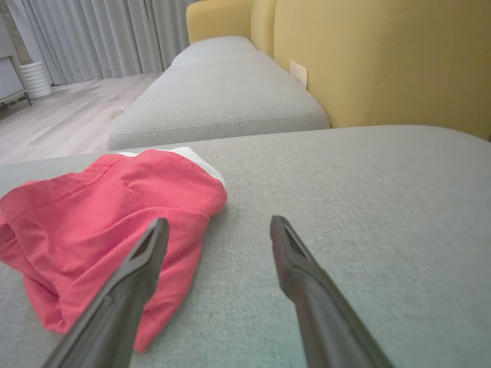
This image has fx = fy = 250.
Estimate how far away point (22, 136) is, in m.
1.797
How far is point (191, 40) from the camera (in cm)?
249.5
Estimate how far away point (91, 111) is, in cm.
211.8
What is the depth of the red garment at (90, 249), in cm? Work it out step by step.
Real size ≈ 15.1 cm
Edges: (45, 327), (150, 149)
Apparent size = √((150 - 45)² + (327 - 149)²) = 207 px
Distance = focal length · real size / apparent size = 250 · 15.1 / 207 = 18.2 cm
